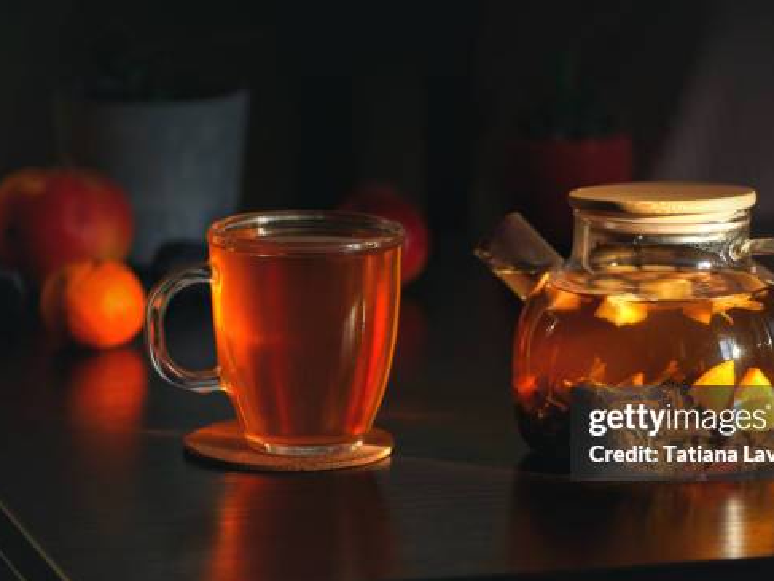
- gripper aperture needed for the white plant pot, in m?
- 0.12 m
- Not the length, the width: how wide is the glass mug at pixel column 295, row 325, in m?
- 0.12 m
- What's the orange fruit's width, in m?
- 0.06 m
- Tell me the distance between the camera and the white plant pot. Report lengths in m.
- 1.90 m
